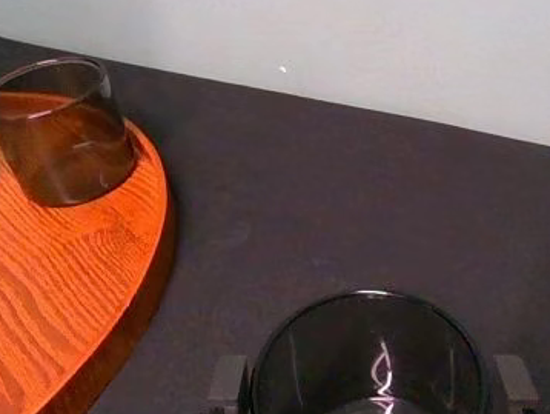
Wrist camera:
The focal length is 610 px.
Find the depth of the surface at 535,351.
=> 23.0 cm
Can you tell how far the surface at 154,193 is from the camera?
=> 34.9 cm
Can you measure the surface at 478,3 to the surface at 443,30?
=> 2.7 cm
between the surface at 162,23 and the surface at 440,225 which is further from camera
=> The surface at 162,23
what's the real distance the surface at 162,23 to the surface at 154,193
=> 17.7 cm
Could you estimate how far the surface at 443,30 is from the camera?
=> 33.9 cm
